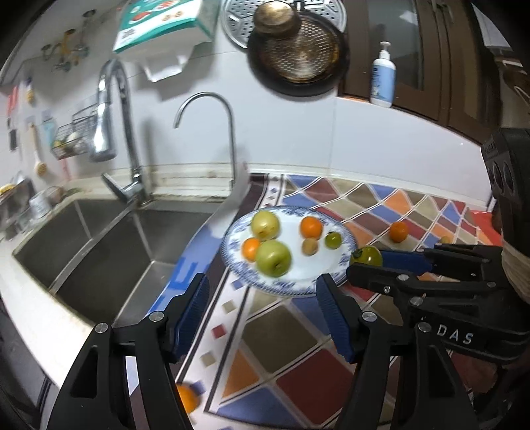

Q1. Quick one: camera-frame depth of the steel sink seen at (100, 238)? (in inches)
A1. About 14.4 in

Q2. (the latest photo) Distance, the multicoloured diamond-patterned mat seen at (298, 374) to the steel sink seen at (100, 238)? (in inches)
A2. About 19.0 in

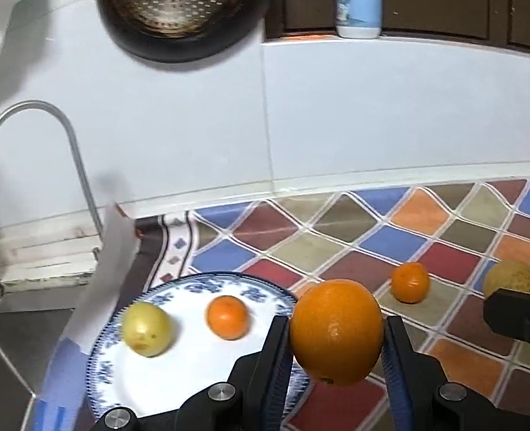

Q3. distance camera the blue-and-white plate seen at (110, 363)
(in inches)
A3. About 11.5 in

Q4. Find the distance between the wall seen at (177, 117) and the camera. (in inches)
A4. About 17.4 in

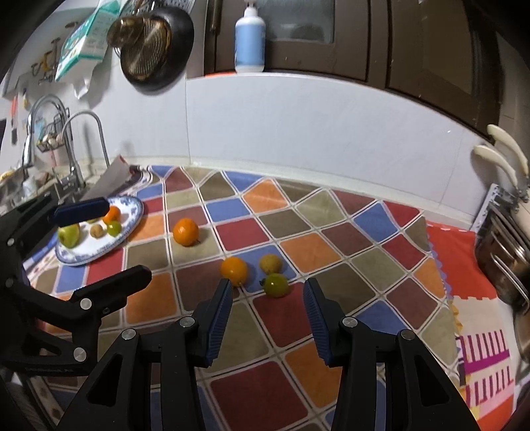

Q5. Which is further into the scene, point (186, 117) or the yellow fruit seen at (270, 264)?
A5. Point (186, 117)

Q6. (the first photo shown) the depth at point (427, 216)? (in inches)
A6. About 16.6 in

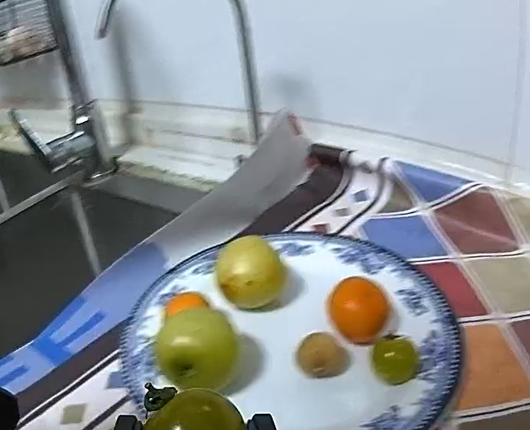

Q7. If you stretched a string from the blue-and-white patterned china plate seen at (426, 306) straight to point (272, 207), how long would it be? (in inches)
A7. About 7.5 in

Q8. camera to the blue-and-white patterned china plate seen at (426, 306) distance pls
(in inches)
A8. About 11.6 in

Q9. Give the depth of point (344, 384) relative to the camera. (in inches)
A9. About 9.9 in

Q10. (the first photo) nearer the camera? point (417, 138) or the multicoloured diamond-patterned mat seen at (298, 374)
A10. The multicoloured diamond-patterned mat seen at (298, 374)

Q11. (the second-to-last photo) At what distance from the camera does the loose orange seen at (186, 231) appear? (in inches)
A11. About 10.6 in

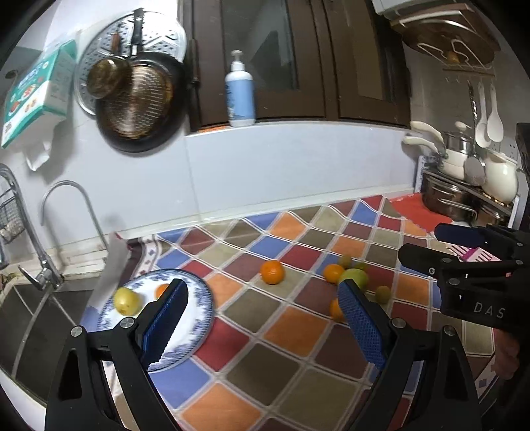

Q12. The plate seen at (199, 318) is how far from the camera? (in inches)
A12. About 10.4 in

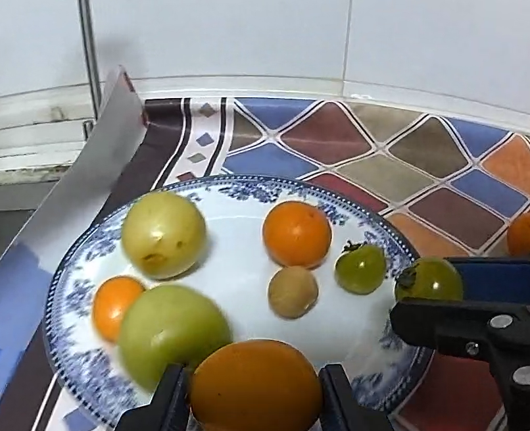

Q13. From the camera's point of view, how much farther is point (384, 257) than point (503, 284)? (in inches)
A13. About 3.5 in

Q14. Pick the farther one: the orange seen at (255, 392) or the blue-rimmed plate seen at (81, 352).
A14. The blue-rimmed plate

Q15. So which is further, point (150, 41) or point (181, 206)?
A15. Point (150, 41)

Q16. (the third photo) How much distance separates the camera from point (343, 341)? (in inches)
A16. About 2.7 in

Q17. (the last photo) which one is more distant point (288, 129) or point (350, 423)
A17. Point (288, 129)

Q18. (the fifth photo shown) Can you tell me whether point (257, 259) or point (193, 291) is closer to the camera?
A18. Point (193, 291)

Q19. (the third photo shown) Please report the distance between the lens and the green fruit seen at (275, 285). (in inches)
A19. About 8.5 in

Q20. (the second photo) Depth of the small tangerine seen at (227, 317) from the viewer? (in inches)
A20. About 11.8 in

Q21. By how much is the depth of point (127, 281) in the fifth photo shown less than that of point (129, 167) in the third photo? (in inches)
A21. 4.3 in

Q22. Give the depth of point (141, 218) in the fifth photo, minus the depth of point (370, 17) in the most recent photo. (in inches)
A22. 3.2 in

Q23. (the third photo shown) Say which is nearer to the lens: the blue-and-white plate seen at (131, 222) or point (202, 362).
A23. Point (202, 362)

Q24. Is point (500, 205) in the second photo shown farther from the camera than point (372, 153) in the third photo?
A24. Yes

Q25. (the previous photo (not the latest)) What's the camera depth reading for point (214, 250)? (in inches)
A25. About 17.2 in

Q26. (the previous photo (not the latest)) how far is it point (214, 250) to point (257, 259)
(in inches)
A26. About 4.1 in

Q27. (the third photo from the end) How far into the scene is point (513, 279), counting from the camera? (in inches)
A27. About 13.2 in

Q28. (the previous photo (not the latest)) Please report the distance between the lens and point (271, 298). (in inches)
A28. About 12.0 in

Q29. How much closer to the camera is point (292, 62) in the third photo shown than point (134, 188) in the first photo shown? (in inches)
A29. 4.7 in

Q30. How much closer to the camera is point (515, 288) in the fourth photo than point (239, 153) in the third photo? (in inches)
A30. 3.1 in

